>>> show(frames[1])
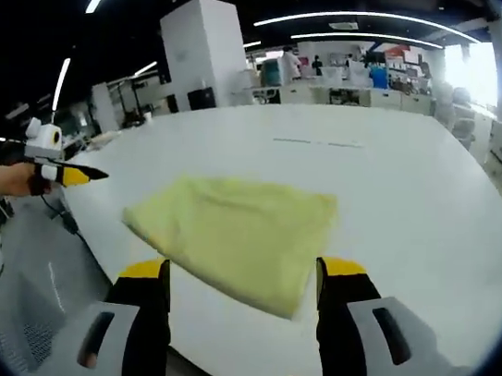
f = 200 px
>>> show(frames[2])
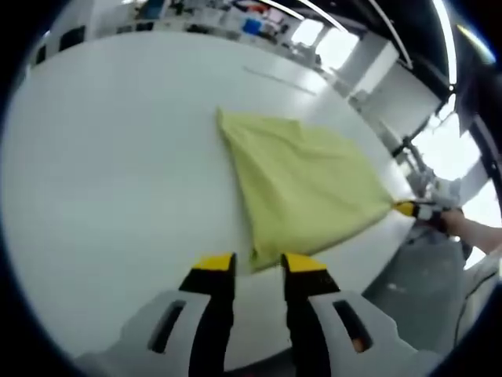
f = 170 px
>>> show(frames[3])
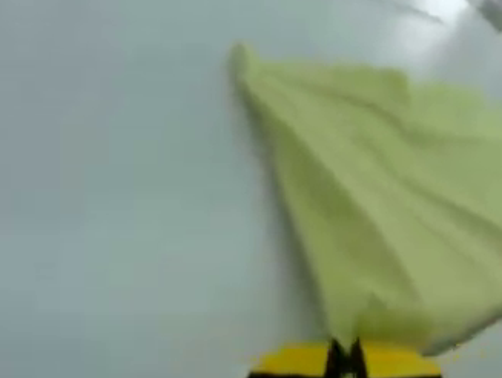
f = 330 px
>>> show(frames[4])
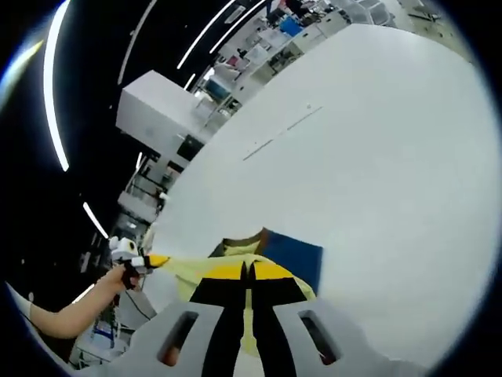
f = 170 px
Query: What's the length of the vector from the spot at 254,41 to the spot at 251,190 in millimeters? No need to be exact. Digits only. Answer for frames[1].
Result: 7599
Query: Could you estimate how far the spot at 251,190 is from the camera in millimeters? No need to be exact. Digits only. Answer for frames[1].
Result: 372
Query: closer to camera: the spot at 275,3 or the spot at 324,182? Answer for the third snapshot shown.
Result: spot at 324,182
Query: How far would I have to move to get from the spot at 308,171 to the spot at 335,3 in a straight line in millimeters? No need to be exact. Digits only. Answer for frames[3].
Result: 299
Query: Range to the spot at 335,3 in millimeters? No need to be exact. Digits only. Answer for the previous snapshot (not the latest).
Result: 353
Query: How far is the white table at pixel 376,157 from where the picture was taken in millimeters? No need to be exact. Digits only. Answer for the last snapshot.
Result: 175
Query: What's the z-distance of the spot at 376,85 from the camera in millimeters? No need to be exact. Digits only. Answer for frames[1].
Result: 1771
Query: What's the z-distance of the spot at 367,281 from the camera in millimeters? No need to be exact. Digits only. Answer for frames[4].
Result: 121
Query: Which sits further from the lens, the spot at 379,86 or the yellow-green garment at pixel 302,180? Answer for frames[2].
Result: spot at 379,86
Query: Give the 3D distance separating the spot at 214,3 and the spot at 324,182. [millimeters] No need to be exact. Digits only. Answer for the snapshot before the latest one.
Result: 223
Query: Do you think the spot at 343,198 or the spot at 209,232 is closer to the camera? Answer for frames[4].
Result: spot at 343,198
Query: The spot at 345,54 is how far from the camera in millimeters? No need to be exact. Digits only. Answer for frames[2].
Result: 3159
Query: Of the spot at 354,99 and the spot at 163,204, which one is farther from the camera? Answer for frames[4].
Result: spot at 163,204
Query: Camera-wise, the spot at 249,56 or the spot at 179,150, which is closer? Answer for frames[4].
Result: spot at 249,56
